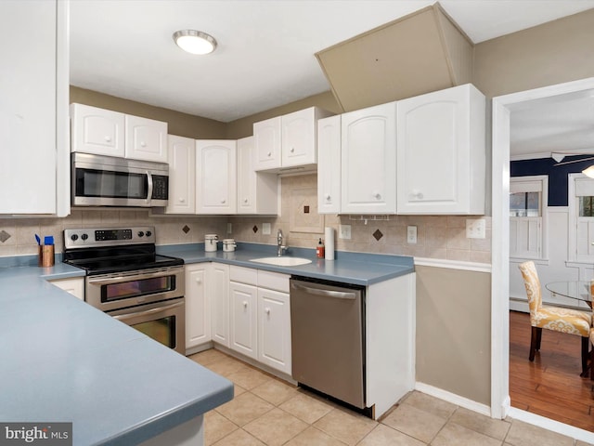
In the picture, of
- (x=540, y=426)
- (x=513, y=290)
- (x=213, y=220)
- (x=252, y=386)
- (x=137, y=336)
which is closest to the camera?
(x=137, y=336)

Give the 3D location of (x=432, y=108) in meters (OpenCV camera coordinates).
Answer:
(0.85, -0.72, 2.15)

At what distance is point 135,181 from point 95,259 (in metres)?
0.76

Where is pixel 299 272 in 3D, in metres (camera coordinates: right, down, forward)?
(0.02, 0.36, 2.46)

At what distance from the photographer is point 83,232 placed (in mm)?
3045

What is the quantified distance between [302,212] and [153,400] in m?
2.72

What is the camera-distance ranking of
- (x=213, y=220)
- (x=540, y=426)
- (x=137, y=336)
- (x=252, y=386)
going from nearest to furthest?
(x=137, y=336) → (x=540, y=426) → (x=252, y=386) → (x=213, y=220)

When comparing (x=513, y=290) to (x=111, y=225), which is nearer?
(x=111, y=225)

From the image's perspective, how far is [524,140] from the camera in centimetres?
462

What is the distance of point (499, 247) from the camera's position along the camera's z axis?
221 cm

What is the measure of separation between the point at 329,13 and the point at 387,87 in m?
0.68

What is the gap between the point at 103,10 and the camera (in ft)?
6.27

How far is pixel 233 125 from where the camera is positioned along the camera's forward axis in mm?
4145

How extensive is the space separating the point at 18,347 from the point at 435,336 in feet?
7.90

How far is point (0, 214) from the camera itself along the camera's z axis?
0.68 meters

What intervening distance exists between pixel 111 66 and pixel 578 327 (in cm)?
445

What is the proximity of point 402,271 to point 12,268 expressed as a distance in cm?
289

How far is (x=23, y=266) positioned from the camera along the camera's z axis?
2711 millimetres

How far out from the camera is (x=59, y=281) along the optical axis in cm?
239

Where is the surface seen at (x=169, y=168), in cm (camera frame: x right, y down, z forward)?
(-126, -53, 336)

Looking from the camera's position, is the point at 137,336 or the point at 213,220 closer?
the point at 137,336

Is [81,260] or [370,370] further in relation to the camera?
[81,260]

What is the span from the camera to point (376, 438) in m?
2.03
